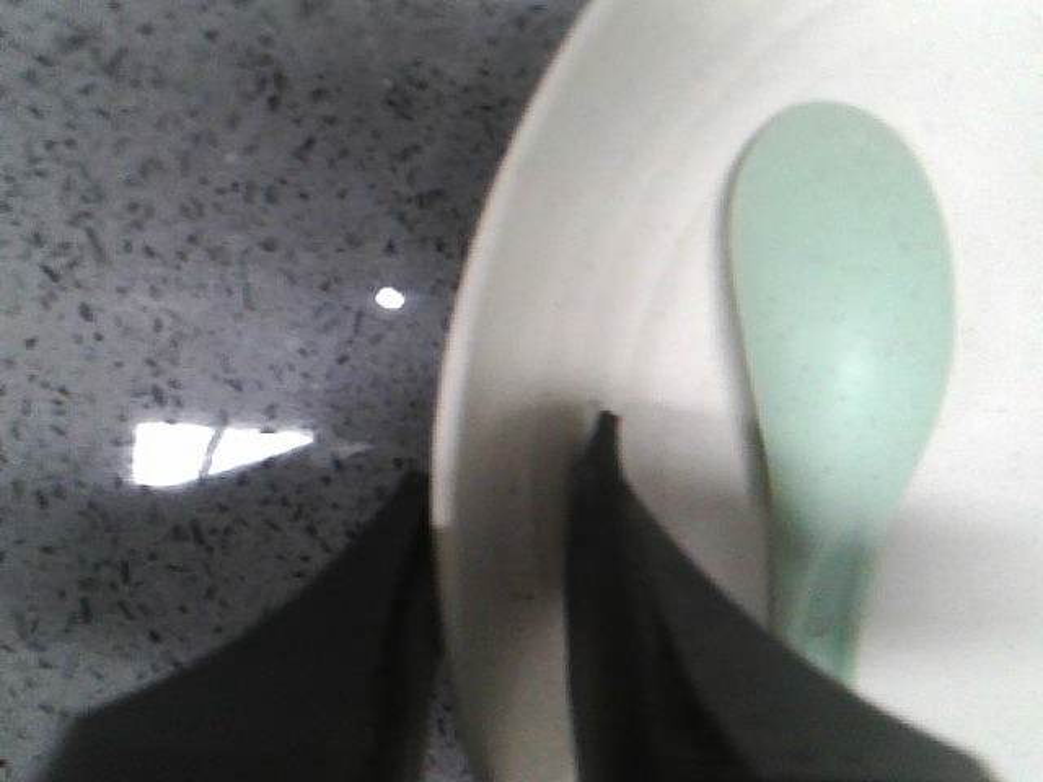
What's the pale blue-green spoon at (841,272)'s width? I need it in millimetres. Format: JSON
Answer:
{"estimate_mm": 33}
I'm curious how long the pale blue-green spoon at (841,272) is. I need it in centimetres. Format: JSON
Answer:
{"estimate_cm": 8.0}
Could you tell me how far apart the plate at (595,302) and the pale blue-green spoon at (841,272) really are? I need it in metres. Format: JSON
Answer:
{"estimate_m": 0.045}
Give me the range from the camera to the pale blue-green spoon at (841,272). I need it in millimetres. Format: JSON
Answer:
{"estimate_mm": 135}
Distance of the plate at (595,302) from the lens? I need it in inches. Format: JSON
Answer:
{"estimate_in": 4.8}
